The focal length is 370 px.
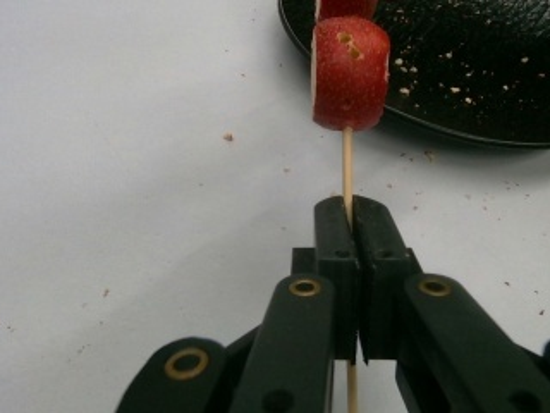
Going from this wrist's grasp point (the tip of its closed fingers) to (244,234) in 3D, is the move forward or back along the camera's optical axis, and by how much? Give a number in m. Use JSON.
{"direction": "forward", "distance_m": 0.035}

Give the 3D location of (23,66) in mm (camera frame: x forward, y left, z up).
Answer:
(198, 125, 70)

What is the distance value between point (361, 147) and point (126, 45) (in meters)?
0.142

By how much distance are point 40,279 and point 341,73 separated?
0.121 m

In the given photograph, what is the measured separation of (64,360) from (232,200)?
7.8 cm

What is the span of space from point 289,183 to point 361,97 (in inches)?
3.19

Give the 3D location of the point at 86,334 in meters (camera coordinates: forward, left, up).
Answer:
(0.124, 0.060, -0.041)

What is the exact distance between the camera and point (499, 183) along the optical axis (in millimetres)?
170

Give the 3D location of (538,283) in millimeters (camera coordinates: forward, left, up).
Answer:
(140, -106, -31)

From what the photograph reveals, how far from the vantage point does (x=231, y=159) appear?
16.9cm

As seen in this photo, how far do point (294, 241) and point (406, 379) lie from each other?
8.1 centimetres

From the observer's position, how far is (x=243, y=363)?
6.5 centimetres

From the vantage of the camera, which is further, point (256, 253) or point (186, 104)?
point (186, 104)

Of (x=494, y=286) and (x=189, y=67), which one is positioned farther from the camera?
(x=189, y=67)

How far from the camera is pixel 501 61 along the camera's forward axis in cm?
21.4

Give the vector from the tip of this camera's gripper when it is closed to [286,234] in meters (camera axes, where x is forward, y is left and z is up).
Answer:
(0.036, 0.016, -0.004)

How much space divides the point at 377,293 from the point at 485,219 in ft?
0.367

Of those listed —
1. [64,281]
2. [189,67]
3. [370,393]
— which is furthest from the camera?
[189,67]

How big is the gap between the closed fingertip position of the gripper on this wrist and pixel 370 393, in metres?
0.051

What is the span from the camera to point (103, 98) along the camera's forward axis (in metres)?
0.188

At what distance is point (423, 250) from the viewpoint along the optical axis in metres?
0.146

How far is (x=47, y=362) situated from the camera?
11.9cm

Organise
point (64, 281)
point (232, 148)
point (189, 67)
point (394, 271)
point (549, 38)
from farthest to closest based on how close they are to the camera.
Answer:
1. point (549, 38)
2. point (189, 67)
3. point (232, 148)
4. point (64, 281)
5. point (394, 271)

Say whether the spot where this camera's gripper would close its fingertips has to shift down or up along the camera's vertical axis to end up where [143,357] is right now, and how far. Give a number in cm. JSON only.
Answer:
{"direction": "down", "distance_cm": 4.0}

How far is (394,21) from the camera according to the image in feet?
0.759

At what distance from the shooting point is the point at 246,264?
140 mm

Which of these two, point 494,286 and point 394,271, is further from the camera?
point 494,286
